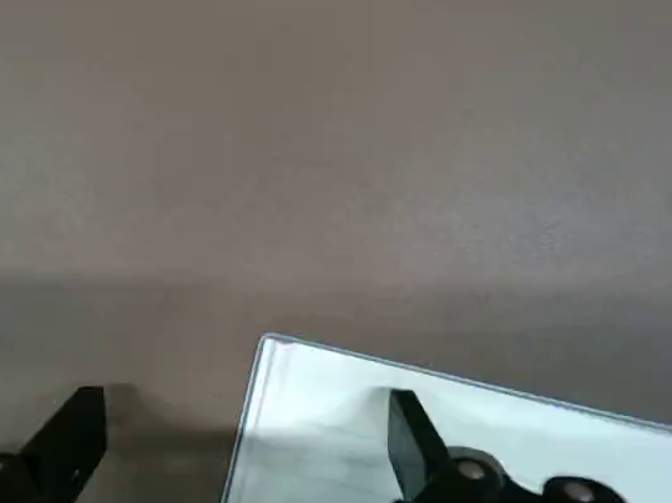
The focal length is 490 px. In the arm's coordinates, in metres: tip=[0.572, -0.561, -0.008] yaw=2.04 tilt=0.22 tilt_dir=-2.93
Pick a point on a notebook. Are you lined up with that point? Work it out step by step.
Notebook: at (311, 465)
Going straight down, the gripper lands at: (249, 395)
Error right in the picture: about 0.019 m
Error up in the picture: about -0.018 m
Picture right, in the arm's axes = (cos(yaw), sin(yaw)) = (cos(2.04), sin(2.04)) = (-0.452, 0.892)
Picture up, in the arm's axes = (-sin(yaw), cos(yaw)) = (-0.892, -0.452)
Move = error right * picture right + error up * picture up = 0.019 * (-0.452, 0.892) + (-0.018) * (-0.892, -0.452) = (0.007, 0.025) m
Goal = tip + move = (0.572, -0.561) + (0.007, 0.025) = (0.579, -0.536) m
Distance to move = sqrt(0.007^2 + 0.025^2) = 0.026 m
Lined up (within 0.02 m)? 0.026 >= 0.02, so no
